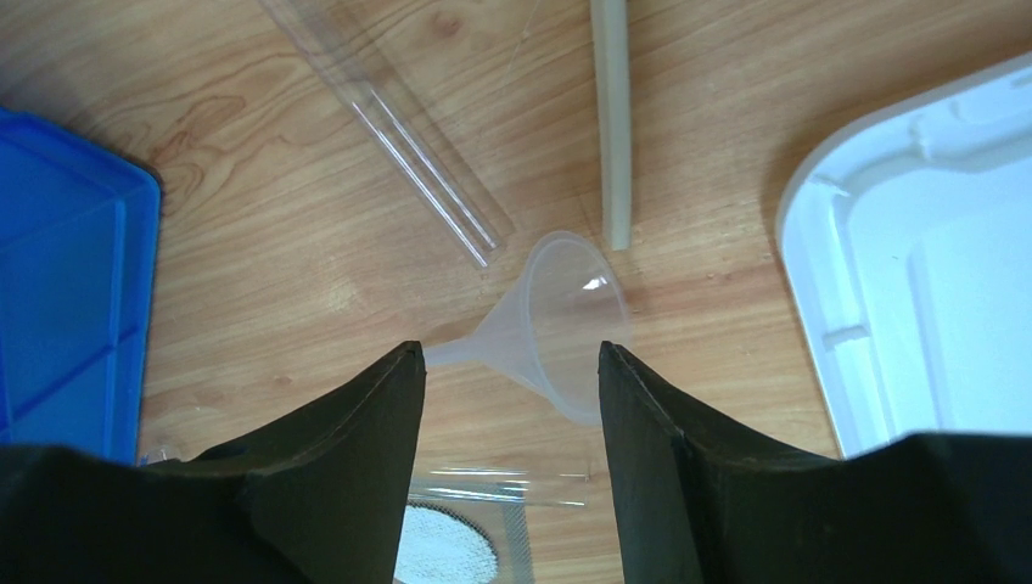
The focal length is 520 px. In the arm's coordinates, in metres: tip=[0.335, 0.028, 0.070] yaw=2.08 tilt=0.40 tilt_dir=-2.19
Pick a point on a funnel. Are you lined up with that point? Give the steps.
Funnel: at (560, 313)
Where the gripper would land: (523, 262)
Offset right in the picture ≈ 0.014 m
Offset up in the picture ≈ -0.017 m
Picture right, in the arm's axes = (cos(yaw), sin(yaw)) = (cos(2.08), sin(2.08)) = (-0.487, 0.873)
Picture up, in the arm's axes = (-sin(yaw), cos(yaw)) = (-0.873, -0.487)
Move = offset right × picture right + offset up × picture up = 0.014 × (-0.487, 0.873) + (-0.017) × (-0.873, -0.487) = (0.008, 0.021) m
Goal = tip + move = (0.335, 0.028) + (0.008, 0.021) = (0.343, 0.049) m
Distance to move = √(0.008² + 0.021²) = 0.022 m
Lined up (within 0.02 m)? 0.022 ≥ 0.02, so no
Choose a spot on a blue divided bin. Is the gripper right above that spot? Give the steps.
Blue divided bin: at (80, 197)
Where the gripper would land: (523, 262)
Offset right in the picture ≈ -0.153 m
Offset up in the picture ≈ 0.029 m
Picture right, in the arm's axes = (cos(yaw), sin(yaw)) = (cos(2.08), sin(2.08)) = (-0.487, 0.873)
Picture up, in the arm's axes = (-sin(yaw), cos(yaw)) = (-0.873, -0.487)
Move = offset right × picture right + offset up × picture up = -0.153 × (-0.487, 0.873) + 0.029 × (-0.873, -0.487) = (0.049, -0.148) m
Goal = tip + move = (0.335, 0.028) + (0.049, -0.148) = (0.384, -0.120) m
Distance to move = √(0.049² + (-0.148)²) = 0.156 m
Lined up (within 0.02 m)? 0.156 ≥ 0.02, so no
